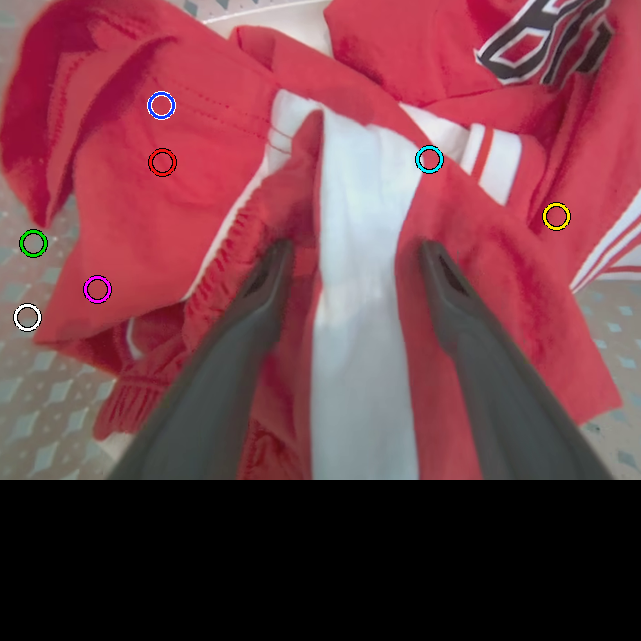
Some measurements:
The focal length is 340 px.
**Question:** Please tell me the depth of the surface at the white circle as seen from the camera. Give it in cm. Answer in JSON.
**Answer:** {"answer_cm": 12.5}

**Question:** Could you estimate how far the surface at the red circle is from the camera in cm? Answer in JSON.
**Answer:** {"answer_cm": 12.2}

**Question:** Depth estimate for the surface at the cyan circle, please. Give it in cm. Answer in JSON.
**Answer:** {"answer_cm": 10.1}

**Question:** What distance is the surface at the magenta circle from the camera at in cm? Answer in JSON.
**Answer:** {"answer_cm": 11.6}

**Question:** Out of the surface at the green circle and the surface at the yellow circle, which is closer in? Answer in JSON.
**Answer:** {"answer": "surface at the yellow circle"}

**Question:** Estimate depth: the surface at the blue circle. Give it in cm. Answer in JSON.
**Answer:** {"answer_cm": 11.8}

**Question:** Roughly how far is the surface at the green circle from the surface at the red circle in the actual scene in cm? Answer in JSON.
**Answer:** {"answer_cm": 5.8}

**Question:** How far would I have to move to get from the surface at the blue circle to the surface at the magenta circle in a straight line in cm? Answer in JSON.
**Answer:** {"answer_cm": 6.3}

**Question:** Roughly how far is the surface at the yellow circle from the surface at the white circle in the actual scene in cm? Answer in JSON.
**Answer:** {"answer_cm": 17.9}

